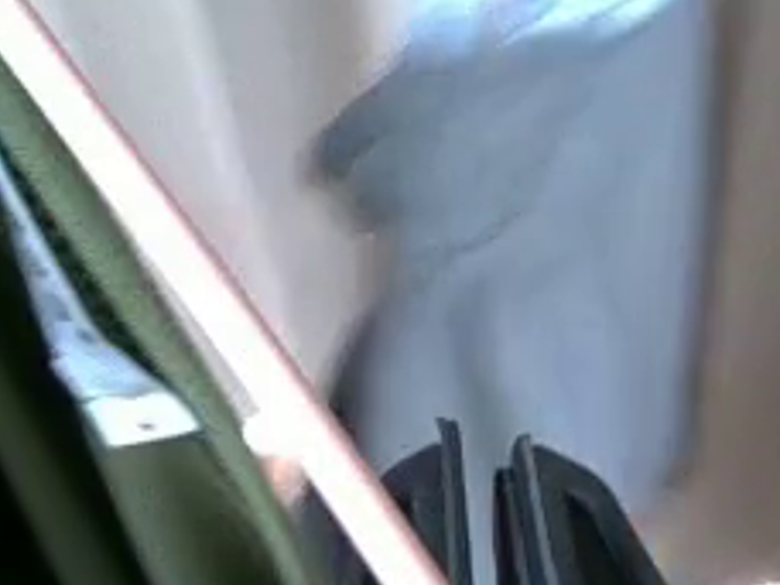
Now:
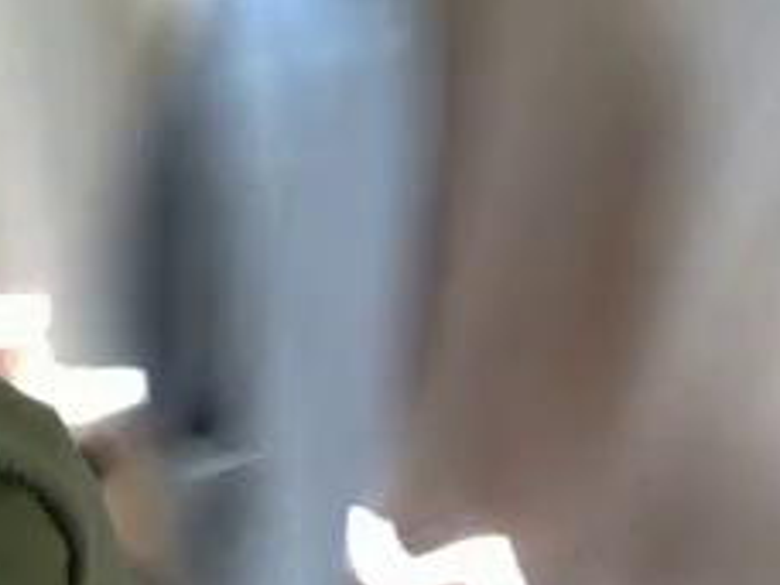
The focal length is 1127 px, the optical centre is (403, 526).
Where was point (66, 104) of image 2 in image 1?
[321, 243]
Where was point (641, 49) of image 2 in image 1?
out of view
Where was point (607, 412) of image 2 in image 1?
out of view
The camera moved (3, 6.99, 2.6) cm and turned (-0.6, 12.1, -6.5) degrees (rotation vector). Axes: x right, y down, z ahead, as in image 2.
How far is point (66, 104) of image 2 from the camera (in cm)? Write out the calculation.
Same point in image 1: (321, 243)
Lens distortion: small
Corrected for the turn = (321, 243) rotated by (0.6, -12.1, 6.5) degrees = (109, 198)
Shift in y = 198 - 104 = 94 px
Pixels from centre = 198 - 526 = -328 px
Depth = (focal length * move down - pixels from centre * move ahead) / shift = (1127 * 6.99 - (-328) * 2.6) / 94 = (7877.73 - (-852.8)) / 94 = 8730.53 / 94 = 92.9 cm
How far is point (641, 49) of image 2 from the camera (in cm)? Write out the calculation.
Same point in image 1: out of view, so can't triangulate
Depth: about 67.5 cm
